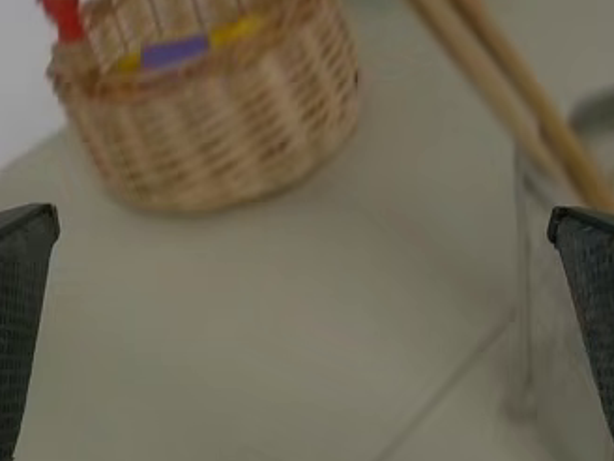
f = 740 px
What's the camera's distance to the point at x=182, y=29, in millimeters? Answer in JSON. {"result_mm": 556}
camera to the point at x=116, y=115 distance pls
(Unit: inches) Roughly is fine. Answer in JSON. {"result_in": 16}
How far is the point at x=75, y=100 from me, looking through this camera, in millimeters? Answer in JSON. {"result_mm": 420}
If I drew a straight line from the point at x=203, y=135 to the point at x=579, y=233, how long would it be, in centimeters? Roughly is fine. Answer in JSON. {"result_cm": 34}
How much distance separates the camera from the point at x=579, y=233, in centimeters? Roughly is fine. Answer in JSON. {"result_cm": 10}
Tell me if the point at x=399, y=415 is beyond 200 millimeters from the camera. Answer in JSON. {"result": true}
